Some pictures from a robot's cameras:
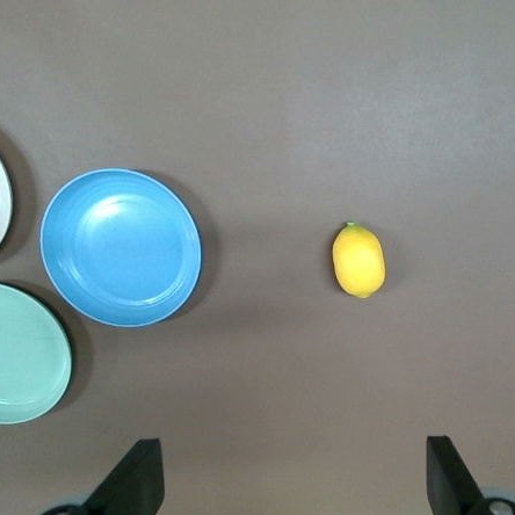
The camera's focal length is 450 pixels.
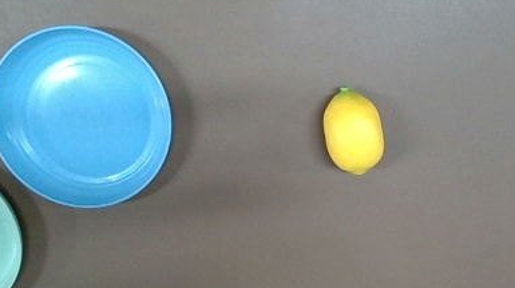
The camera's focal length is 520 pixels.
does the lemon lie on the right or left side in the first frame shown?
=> right
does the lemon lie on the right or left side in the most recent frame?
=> right
